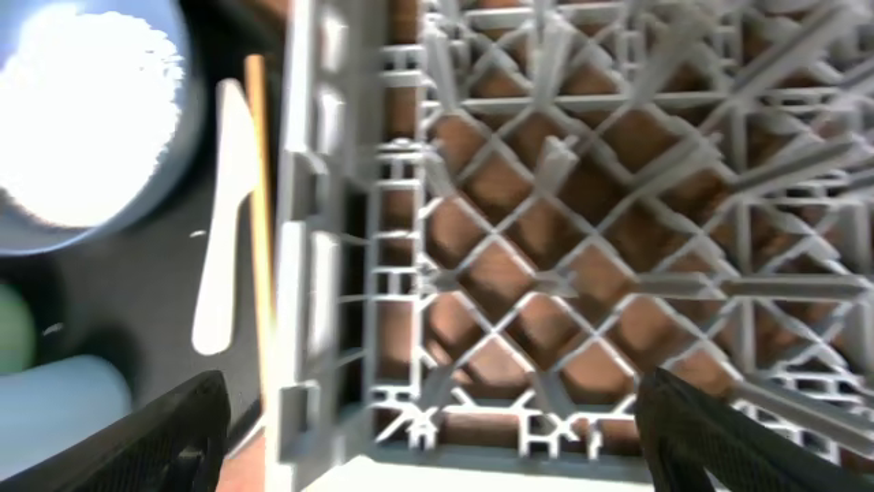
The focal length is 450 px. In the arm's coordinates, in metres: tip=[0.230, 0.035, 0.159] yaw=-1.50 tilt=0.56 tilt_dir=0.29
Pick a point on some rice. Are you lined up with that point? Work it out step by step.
Rice: pixel (92, 70)
Going straight down, the gripper lands at: (472, 336)
Offset right in the picture: about -0.265 m
Offset up in the picture: about 0.178 m
Picture right, in the arm's axes = (cos(yaw), sin(yaw)) = (cos(-1.50), sin(-1.50)) = (0.071, -0.997)
Picture up, in the arm's axes = (-sin(yaw), cos(yaw)) = (0.997, 0.071)
Move = offset right * picture right + offset up * picture up = -0.265 * (0.071, -0.997) + 0.178 * (0.997, 0.071) = (0.159, 0.277) m
Target = tip + move = (0.230, 0.035) + (0.159, 0.277) = (0.389, 0.312) m
Length of the move = sqrt(0.159^2 + 0.277^2) = 0.319 m
Lined up (within 0.02 m)? 0.319 >= 0.02, so no
